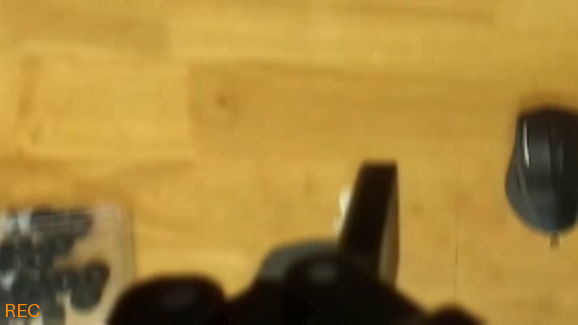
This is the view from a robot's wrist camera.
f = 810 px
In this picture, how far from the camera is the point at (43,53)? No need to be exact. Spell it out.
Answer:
Six hundred forty-five millimetres.
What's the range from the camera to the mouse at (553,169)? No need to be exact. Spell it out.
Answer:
Five hundred eighty-two millimetres.
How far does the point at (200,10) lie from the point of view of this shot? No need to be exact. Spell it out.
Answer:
Six hundred twenty millimetres.
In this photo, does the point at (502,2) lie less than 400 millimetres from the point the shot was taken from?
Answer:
No.
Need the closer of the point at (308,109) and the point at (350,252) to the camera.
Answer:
The point at (350,252).
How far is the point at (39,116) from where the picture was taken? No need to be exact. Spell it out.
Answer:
Six hundred sixty-one millimetres.
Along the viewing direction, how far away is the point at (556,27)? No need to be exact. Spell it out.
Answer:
Five hundred eighty-five millimetres.
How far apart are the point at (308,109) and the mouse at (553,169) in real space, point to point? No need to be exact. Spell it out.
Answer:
One hundred ninety-two millimetres.
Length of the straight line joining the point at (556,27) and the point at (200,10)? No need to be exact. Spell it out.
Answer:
Two hundred sixty-six millimetres.
